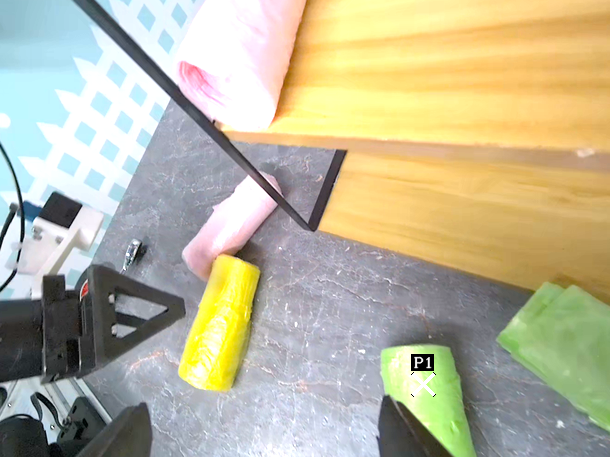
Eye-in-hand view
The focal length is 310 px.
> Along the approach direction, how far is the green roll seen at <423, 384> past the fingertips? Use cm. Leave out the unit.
9.5
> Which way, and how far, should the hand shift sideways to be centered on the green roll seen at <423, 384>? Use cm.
right 11.3
